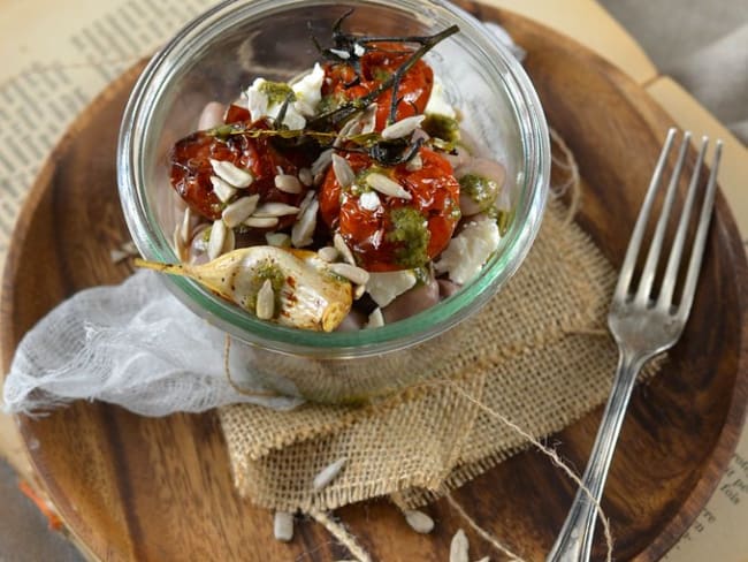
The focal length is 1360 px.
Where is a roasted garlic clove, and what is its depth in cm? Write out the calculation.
Location: (285, 280)
Edge pixels: (138, 259), (350, 301)
Apparent size = sqrt((350 - 138)^2 + (301 - 259)^2) = 216 px
Physical size: about 4.8 cm
Depth = focal length * physical size / apparent size = 1360 * 4.8 / 216 = 30.2 cm
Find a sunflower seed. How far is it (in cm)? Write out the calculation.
Location: (305, 225)
Edge pixels: (296, 247), (315, 197)
Apparent size = sqrt((315 - 296)^2 + (247 - 197)^2) = 53 px
Physical size: about 1.2 cm
Depth = focal length * physical size / apparent size = 1360 * 1.2 / 53 = 30.8 cm
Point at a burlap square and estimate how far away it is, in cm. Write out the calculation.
Location: (441, 412)
Edge pixels: (254, 502), (607, 305)
Apparent size = sqrt((607 - 254)^2 + (502 - 305)^2) = 404 px
Physical size: about 11.2 cm
Depth = focal length * physical size / apparent size = 1360 * 11.2 / 404 = 37.7 cm
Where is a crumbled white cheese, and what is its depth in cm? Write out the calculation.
Location: (468, 251)
Edge pixels: (449, 278), (495, 222)
Apparent size = sqrt((495 - 449)^2 + (278 - 222)^2) = 72 px
Physical size: about 1.7 cm
Depth = focal length * physical size / apparent size = 1360 * 1.7 / 72 = 32.1 cm
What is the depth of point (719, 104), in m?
0.504
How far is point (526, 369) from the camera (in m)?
0.384
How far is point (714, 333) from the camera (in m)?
0.383
